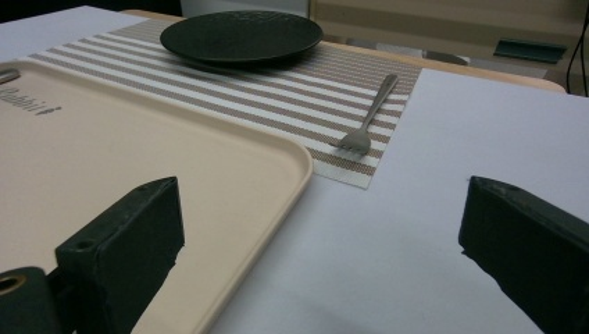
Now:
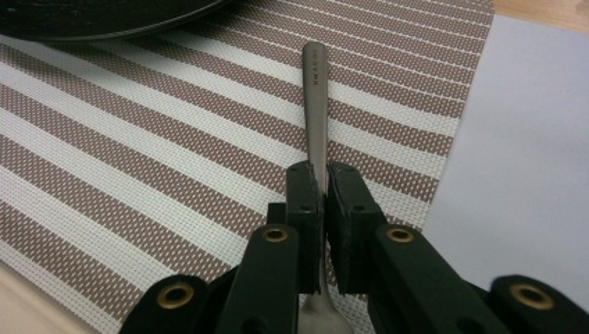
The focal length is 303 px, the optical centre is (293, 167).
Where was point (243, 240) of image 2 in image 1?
[319, 127]
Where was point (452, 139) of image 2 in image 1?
[405, 104]
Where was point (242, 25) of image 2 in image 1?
[300, 68]
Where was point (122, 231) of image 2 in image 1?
[263, 124]
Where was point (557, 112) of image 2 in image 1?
[450, 98]
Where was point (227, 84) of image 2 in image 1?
[298, 85]
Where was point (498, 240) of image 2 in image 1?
[426, 130]
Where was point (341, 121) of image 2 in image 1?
[354, 98]
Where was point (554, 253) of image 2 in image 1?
[449, 133]
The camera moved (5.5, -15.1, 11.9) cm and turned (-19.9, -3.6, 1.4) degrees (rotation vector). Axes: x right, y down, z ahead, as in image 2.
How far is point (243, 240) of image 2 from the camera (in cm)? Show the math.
In image 1: (319, 127)
Lens distortion: small
Without the rotation = (319, 127) rotated by (19.9, 3.6, -1.4) degrees = (340, 8)
Shift in y = 8 - 240 = -232 px
Pixels from centre = 8 - 167 = -159 px
Depth = (focal length × move down - pixels from centre × move ahead) / shift = (303 × (-15.1) - (-159) × 11.9) / (-232) = (-4575.3 - (-1892.1)) / (-232) = -2683.2 / (-232) = 11.6 cm
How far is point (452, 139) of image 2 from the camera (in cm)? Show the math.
In image 1: (405, 104)
Lens distortion: small
Without the rotation = (405, 104) rotated by (19.9, 3.6, -1.4) degrees = (443, -27)
Shift in y = -27 - 139 = -166 px
Pixels from centre = -27 - 167 = -194 px
Depth = (focal length × move down - pixels from centre × move ahead) / shift = (303 × (-15.1) - (-194) × 11.9) / (-166) = (-4575.3 - (-2308.6)) / (-166) = -2266.7 / (-166) = 13.7 cm
